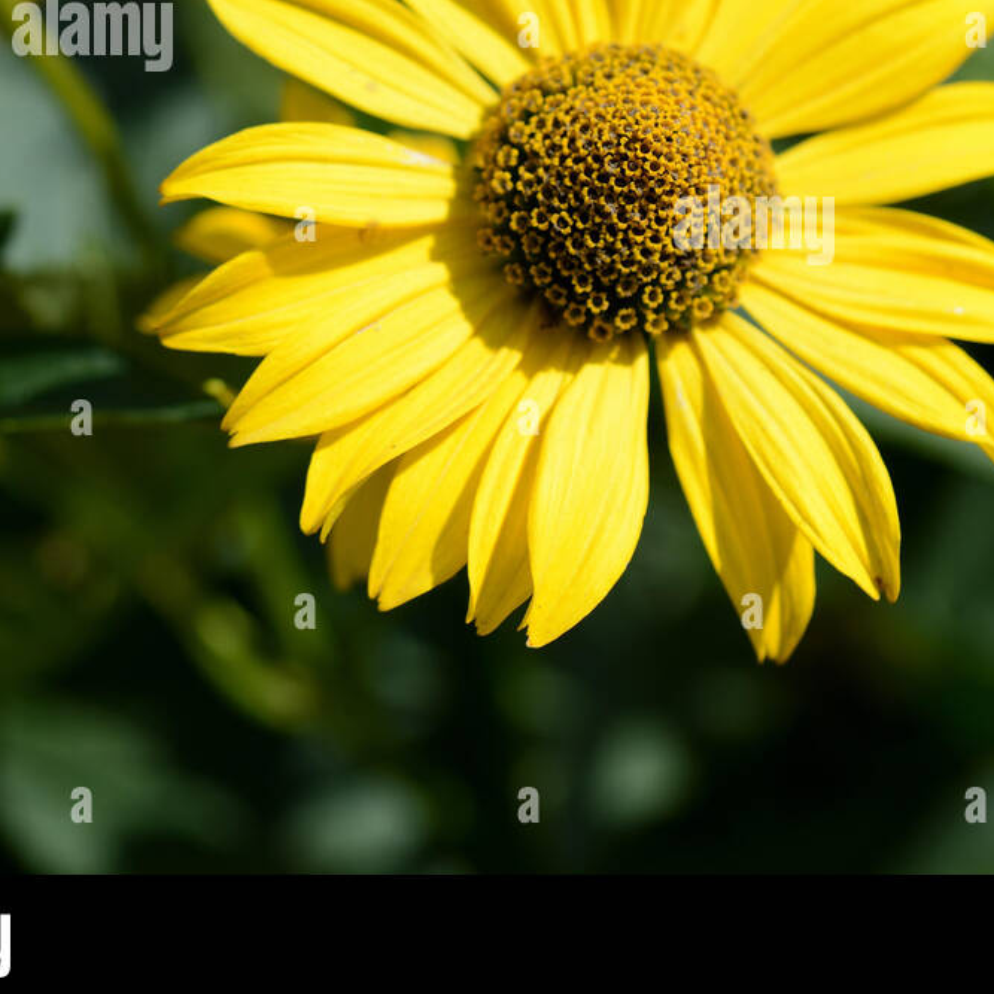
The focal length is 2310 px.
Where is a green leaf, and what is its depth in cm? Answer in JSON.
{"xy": [29, 392], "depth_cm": 17.3}
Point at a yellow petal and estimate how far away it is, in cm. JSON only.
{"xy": [927, 280], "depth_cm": 18.2}
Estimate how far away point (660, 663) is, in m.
0.24
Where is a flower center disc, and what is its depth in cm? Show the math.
Pixel: (617, 188)
Edge pixels: (578, 52), (663, 331)
Apparent size = √((663 − 578)² + (331 − 52)²) = 292 px
True size ≈ 2.4 cm
Distance from the camera = focal length × true size / apparent size = 2310 × 2.4 / 292 = 19.0 cm
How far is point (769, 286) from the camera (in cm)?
18.9
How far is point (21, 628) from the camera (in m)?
0.22
